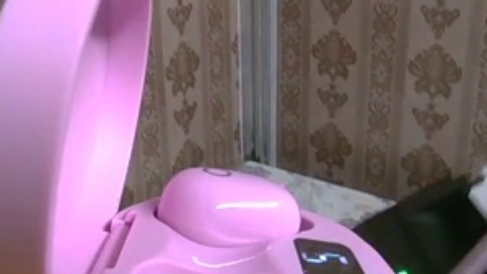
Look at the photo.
Question: Reading this photo right to left, which comes first, the pinkish earbud at (x=220, y=209) or the lid?
Answer: the pinkish earbud

Question: Reading the image from its top edge downward, does the lid come after the pinkish earbud at (x=220, y=209)?
Answer: no

Question: In a top-bottom mirrored copy of this photo, which side shows the lid, right or left?
Answer: left

Question: A graduated filter darkens the photo progressively toward its top edge. Which of the pinkish earbud at (x=220, y=209) or the lid gets darkened more?
Answer: the lid

